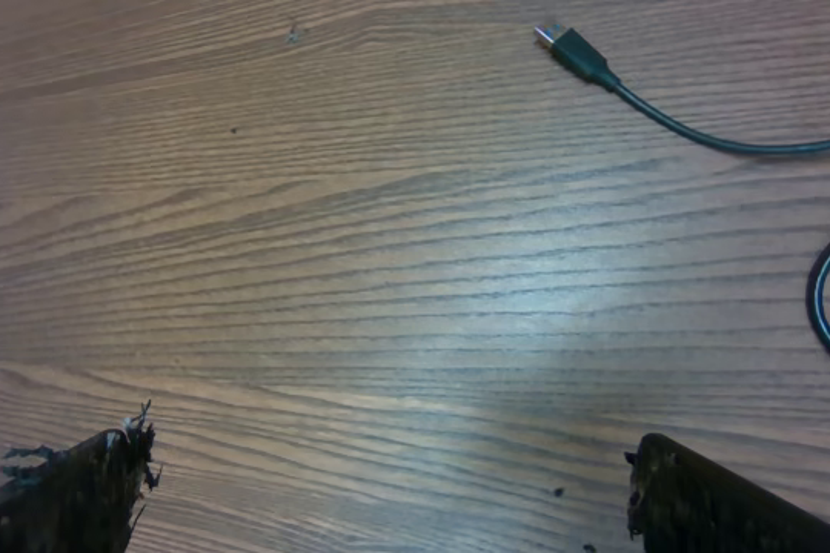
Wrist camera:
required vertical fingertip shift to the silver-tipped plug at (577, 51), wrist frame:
70 millimetres up.
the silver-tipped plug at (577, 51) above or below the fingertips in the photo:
Above.
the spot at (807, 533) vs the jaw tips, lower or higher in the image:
Lower.
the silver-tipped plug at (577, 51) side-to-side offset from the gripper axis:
89 millimetres right.
